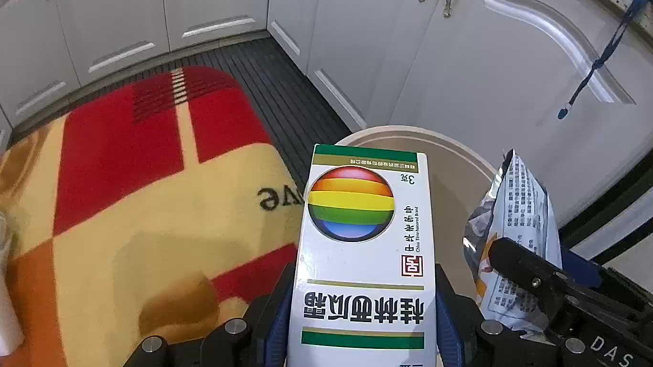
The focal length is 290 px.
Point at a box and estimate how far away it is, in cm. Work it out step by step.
Position in the image: (362, 314)
Edge pixels: (296, 272), (434, 280)
Size in pixels = sqrt((434 - 296)**2 + (280 - 272)**2) = 138 px
Real size ~ 4.9 cm
Distance from the camera = focal length * real size / size in pixels = 290 * 4.9 / 138 = 10.3 cm
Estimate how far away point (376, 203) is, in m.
0.114
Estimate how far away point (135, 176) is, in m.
0.168
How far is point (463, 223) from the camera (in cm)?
42.1
